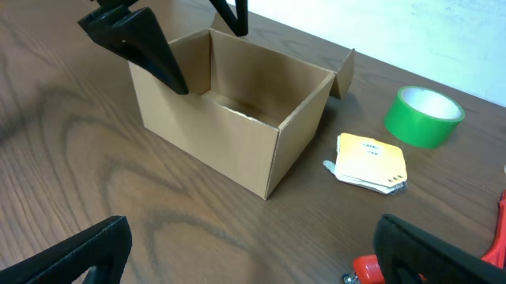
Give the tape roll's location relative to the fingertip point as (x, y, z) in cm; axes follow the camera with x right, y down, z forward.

23.1, -6.9, 24.1

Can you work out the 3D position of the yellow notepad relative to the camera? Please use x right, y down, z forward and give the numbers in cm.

14.0, 3.0, 30.0

